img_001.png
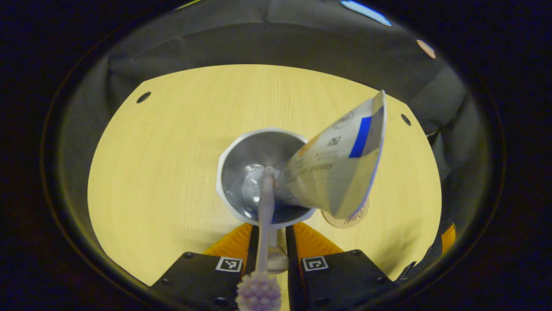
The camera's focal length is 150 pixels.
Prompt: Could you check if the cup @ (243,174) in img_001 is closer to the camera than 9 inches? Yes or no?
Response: yes

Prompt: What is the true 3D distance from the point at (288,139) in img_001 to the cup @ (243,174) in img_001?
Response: 2.6 inches

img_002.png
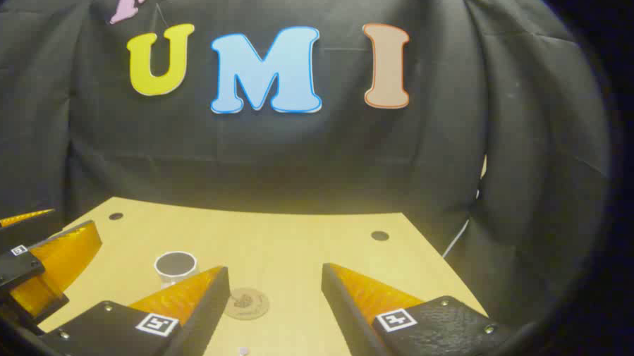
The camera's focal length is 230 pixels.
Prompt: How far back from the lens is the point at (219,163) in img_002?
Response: 26.7 inches

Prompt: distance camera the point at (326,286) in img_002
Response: 5.6 inches

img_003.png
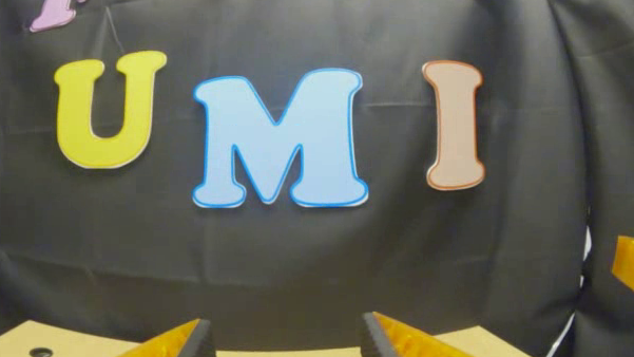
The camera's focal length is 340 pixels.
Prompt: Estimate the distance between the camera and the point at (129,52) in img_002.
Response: 20.6 inches

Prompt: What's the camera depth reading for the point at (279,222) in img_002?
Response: 26.3 inches

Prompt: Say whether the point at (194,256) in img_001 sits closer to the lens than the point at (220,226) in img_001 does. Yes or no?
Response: yes

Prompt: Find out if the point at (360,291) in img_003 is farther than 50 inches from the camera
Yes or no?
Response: no

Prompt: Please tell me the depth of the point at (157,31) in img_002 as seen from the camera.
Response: 20.5 inches

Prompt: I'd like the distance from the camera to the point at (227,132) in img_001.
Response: 9.6 inches

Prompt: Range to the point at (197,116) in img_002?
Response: 24.8 inches

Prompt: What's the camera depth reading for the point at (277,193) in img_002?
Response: 28.2 inches

